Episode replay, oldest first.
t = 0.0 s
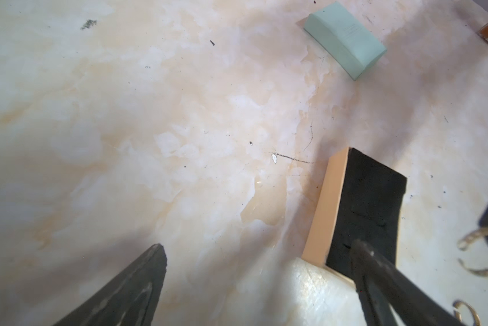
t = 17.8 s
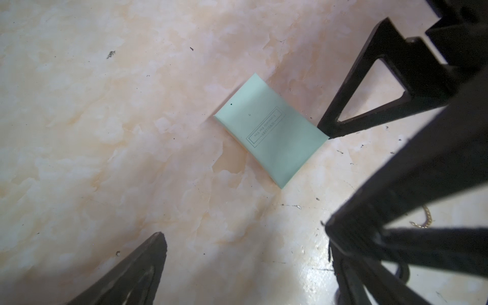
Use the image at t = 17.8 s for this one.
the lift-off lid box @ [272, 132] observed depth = 13.0 cm
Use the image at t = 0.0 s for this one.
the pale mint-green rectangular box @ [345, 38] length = 7.9 cm
